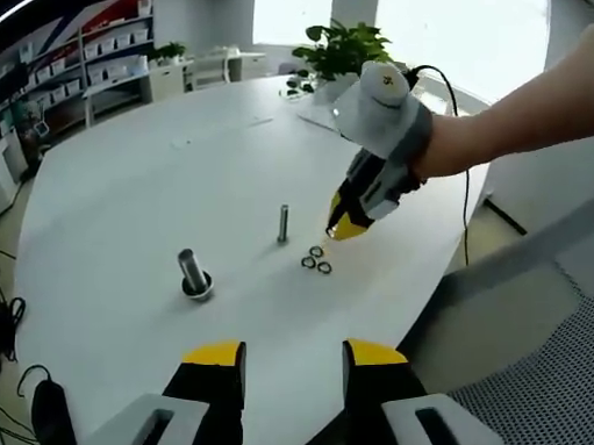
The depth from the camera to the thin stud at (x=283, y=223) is 30.7 centimetres.
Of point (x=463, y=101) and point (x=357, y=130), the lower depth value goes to point (x=357, y=130).
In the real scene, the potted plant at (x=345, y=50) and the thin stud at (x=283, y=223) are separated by 84.5 centimetres, point to point.
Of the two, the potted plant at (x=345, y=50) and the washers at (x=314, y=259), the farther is the potted plant.
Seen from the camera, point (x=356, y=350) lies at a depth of 9.0 centimetres.
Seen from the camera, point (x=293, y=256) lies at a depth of 31.6 centimetres.
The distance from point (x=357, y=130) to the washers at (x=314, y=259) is 18.1 centimetres.
